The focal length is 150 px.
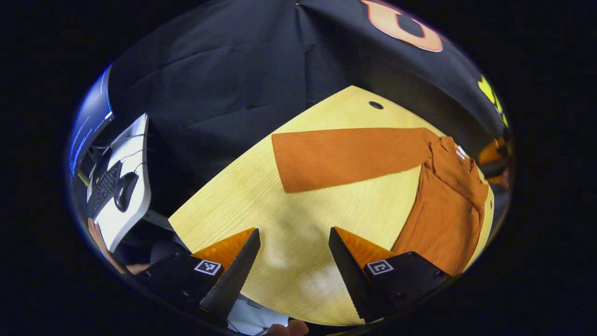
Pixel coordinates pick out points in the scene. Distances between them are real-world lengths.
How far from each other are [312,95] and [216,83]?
0.398 meters

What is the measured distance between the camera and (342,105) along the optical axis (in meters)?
0.381

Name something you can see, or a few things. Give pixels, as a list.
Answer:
- keyboard (103, 186)

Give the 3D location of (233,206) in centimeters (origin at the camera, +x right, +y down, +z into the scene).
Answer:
(-8.5, 5.4, 18.3)

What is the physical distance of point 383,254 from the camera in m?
0.081

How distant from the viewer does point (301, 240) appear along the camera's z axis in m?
0.161

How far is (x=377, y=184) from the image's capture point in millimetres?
217

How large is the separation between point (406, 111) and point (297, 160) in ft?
1.626

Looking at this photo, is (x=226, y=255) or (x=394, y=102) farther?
(x=394, y=102)

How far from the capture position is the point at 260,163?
0.234 m

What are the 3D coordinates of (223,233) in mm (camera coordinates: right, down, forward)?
(-92, 88, 158)

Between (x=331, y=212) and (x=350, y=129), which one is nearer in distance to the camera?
(x=331, y=212)

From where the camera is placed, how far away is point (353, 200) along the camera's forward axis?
19.9 centimetres

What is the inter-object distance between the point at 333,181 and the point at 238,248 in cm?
16.5

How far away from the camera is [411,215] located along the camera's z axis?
180 mm

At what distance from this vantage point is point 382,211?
188 mm

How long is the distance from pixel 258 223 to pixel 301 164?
12.0cm

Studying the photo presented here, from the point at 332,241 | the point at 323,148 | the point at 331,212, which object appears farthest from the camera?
the point at 323,148
